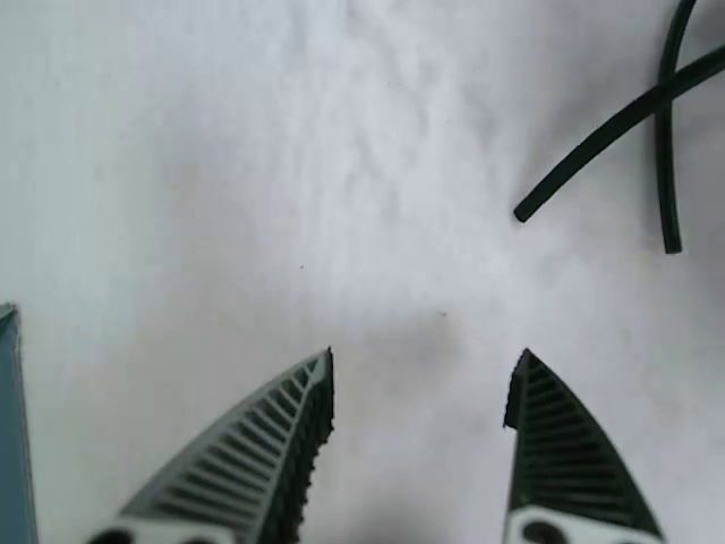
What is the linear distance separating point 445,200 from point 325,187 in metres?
0.035

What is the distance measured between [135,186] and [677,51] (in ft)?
0.526

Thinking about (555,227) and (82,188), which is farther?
(82,188)

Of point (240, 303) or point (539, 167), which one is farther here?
point (240, 303)

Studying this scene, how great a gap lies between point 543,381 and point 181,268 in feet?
0.365

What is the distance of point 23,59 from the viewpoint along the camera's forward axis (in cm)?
18.3

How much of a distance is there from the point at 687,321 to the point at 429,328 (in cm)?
6.3

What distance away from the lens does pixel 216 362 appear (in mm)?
160

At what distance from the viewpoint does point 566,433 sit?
0.100 metres

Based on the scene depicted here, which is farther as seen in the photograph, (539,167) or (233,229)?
(233,229)

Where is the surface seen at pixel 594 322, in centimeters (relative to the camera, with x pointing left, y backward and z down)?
(-6.3, -13.3, 1.5)

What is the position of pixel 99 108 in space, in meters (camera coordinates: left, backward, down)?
(0.085, -0.175, -0.053)

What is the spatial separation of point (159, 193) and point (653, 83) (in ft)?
0.477

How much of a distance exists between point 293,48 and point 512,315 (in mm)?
101

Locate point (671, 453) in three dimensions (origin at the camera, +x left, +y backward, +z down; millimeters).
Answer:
(-80, -128, 47)

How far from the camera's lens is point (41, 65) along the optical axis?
181 mm

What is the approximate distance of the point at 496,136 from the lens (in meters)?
0.141

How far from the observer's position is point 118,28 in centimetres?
17.4

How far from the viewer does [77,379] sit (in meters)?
0.172

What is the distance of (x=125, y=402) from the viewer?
16.8 centimetres

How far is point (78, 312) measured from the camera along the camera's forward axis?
0.570 ft
